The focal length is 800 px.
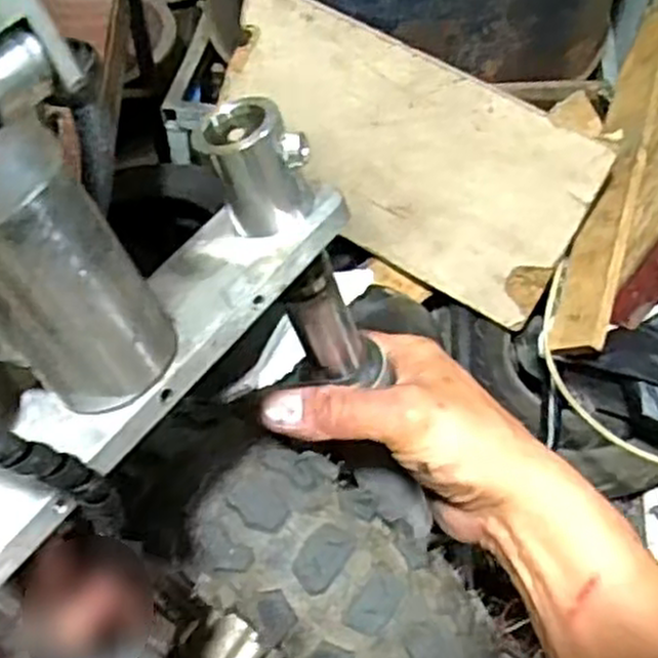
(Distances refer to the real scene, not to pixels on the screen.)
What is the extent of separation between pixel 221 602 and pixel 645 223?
0.627m

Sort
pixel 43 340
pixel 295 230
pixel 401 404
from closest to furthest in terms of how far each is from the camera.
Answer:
pixel 43 340, pixel 295 230, pixel 401 404

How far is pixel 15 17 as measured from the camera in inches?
7.36

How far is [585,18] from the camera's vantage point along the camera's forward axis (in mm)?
978

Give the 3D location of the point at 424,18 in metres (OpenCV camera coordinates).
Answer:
(0.106, -0.341, 0.871)

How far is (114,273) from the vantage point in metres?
0.255

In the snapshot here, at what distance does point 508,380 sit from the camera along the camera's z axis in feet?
3.014

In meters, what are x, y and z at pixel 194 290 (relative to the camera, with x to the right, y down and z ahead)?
(-0.051, -0.015, 0.303)

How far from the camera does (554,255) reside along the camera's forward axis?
864mm

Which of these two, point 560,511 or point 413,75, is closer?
point 560,511

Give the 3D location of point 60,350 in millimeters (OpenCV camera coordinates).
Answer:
(-86, 7, 259)

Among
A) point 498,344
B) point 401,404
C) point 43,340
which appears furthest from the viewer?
point 498,344

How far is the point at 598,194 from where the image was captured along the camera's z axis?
844 millimetres

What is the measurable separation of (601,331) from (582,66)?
0.441m

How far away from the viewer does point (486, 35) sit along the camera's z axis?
0.891 metres

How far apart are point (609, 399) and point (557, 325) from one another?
0.102 metres

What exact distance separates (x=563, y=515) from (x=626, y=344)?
0.512m

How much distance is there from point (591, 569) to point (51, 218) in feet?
0.826

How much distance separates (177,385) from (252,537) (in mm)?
97

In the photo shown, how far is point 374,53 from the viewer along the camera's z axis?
0.872 metres

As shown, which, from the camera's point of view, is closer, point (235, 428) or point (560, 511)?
point (560, 511)

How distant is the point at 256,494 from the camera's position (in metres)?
0.355
